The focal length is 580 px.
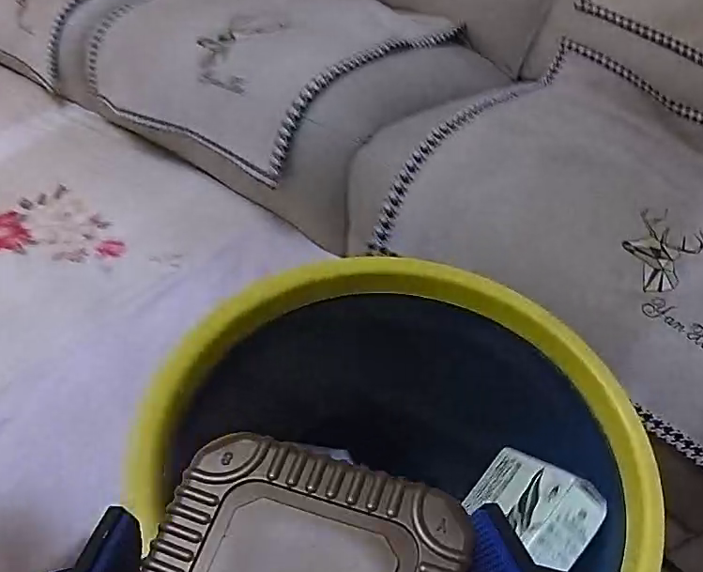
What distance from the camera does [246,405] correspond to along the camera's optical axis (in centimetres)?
27.8

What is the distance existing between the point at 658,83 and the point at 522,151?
0.438 meters

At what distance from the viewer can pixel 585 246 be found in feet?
2.268

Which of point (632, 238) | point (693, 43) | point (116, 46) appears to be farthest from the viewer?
point (116, 46)

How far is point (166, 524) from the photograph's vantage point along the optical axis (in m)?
0.092

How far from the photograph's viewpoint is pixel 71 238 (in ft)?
3.139

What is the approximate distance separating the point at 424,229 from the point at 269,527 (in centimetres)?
69.0

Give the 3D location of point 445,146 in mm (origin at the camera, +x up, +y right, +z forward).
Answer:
(195, 130, 780)

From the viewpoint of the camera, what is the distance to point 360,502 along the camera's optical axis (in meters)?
0.098

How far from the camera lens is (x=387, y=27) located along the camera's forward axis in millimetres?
1024

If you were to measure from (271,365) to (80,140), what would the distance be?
1.124m

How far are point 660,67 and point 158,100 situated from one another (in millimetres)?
947

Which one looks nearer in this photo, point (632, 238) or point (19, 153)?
point (632, 238)

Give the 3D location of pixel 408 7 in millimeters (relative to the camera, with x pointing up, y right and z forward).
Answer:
(634, 139, 1201)

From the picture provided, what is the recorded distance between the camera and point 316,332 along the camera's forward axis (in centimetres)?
29.7

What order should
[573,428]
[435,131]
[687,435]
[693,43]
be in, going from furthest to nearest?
[693,43]
[435,131]
[687,435]
[573,428]

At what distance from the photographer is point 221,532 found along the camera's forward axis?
92 millimetres

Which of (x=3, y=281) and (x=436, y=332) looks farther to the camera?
(x=3, y=281)

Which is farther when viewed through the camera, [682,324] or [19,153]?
[19,153]

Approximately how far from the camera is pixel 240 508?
0.095m

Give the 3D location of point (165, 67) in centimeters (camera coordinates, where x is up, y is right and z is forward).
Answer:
(41.4, -32.8, 97.8)

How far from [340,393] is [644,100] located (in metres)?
0.951

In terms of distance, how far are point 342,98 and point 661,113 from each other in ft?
1.990
